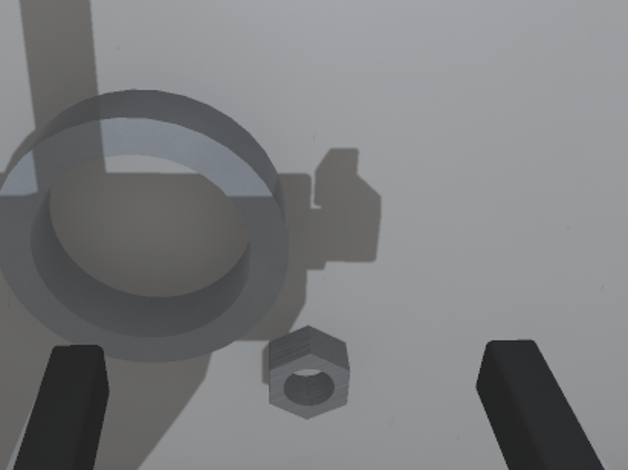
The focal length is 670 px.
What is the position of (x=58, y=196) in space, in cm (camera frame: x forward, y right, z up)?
(23.8, -9.4, 1.4)

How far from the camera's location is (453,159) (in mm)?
242

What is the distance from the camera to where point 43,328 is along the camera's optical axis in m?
0.272

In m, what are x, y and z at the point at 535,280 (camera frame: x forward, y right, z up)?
(0.274, 0.086, -0.017)

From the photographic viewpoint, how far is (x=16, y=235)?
0.718ft

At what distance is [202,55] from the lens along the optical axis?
214 millimetres

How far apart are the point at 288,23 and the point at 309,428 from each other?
18.7cm

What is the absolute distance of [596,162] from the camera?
0.808 ft

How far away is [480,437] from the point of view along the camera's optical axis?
32.2 centimetres

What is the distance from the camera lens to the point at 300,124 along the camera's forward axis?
23.0 centimetres

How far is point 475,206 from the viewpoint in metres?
0.253
